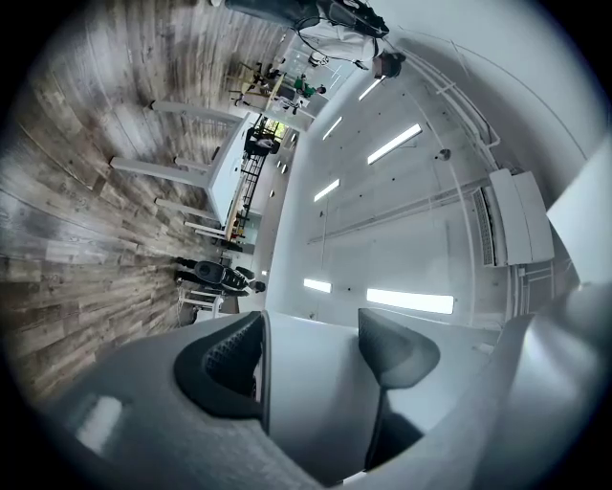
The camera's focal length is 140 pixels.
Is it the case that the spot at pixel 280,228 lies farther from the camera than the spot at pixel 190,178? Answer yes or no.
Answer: yes
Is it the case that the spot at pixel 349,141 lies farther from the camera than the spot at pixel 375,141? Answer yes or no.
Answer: yes
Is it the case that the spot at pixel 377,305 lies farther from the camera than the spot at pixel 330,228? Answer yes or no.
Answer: no
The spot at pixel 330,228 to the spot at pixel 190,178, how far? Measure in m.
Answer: 4.06
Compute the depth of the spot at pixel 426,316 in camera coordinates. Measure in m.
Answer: 1.51
